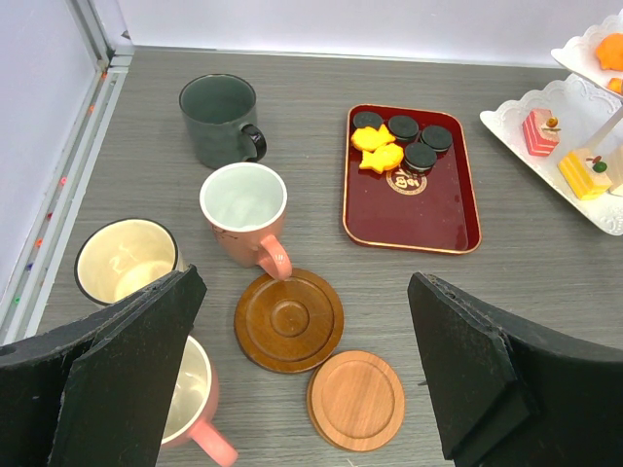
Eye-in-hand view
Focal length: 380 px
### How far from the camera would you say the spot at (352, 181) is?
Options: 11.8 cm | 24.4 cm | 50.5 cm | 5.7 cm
50.5 cm

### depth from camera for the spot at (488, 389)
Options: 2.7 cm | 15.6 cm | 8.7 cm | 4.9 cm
8.7 cm

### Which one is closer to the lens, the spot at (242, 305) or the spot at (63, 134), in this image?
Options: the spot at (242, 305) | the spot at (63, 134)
the spot at (242, 305)

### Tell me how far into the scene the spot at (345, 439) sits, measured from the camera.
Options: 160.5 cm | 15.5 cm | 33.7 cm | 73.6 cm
33.7 cm

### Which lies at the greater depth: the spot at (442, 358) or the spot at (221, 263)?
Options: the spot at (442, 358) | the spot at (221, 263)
the spot at (221, 263)

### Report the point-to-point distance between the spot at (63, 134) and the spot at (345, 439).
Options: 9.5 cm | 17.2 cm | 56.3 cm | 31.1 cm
56.3 cm

